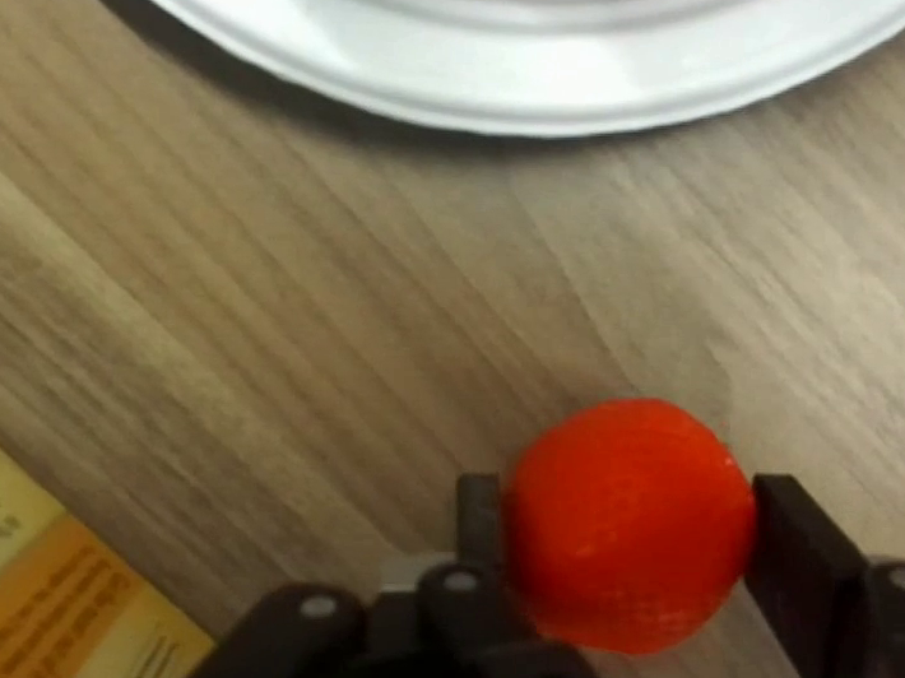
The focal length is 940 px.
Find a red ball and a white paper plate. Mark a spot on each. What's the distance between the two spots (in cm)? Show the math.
Red ball: pixel (627, 492), depth ≈ 15.2 cm
White paper plate: pixel (502, 37), depth ≈ 15.6 cm
Offset across the image ≈ 7.8 cm
Depth offset = 15.6 - 15.2 = 0.4 cm
Straight-line distance = sqrt(offset across the image^2 + depth offset^2) = sqrt(7.8^2 + 0.4^2) = 7.8 cm
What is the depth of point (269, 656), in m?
0.11
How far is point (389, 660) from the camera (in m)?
0.12
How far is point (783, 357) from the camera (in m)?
0.18
